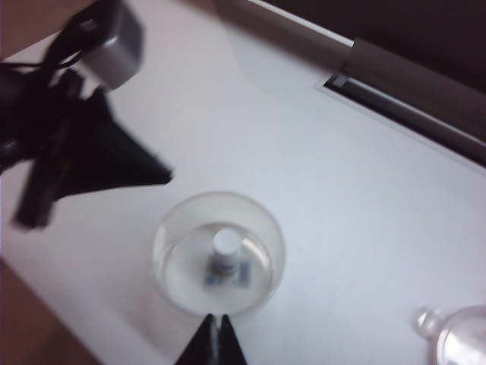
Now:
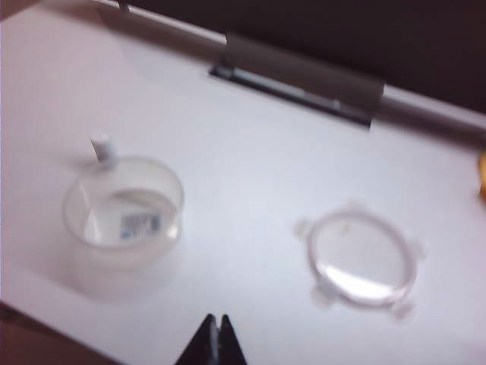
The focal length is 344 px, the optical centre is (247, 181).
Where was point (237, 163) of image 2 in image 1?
[348, 209]
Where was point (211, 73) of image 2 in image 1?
[327, 85]
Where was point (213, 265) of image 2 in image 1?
[307, 347]
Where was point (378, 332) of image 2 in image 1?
out of view
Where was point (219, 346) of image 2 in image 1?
on the gripper
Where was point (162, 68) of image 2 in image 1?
[272, 72]
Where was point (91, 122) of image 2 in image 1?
[189, 129]
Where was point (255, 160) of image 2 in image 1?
[372, 209]
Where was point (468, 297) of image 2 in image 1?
out of view
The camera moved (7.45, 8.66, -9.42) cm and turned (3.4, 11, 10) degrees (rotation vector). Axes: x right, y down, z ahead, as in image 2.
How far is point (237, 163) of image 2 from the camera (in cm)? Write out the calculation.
Same point in image 1: (348, 209)
Lens distortion: small
Without the rotation = (348, 209) rotated by (-3.4, -11, -10) degrees = (285, 216)
Parallax in y = 216 - 163 = 53 px
Pixels from centre = 216 - 181 = 35 px
Depth = (focal length × move down - pixels from centre × move ahead) / parallax = (344 × 8.66 - 35 × (-9.42)) / 53 = (2979.04 - (-329.7)) / 53 = 3308.74 / 53 = 62.4 cm
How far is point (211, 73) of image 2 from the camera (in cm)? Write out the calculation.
Same point in image 1: (327, 85)
Lens distortion: small
Without the rotation = (327, 85) rotated by (-3.4, -11, -10) degrees = (244, 102)
Parallax in x = 244 - 211 = 33 px
Pixels from centre = 244 - 247 = -3 px
Depth = (focal length × move right - pixels from centre × move ahead) / parallax = (344 × 7.45 - (-3) × (-9.42)) / 33 = (2562.8 - 28.26) / 33 = 2534.54 / 33 = 76.8 cm
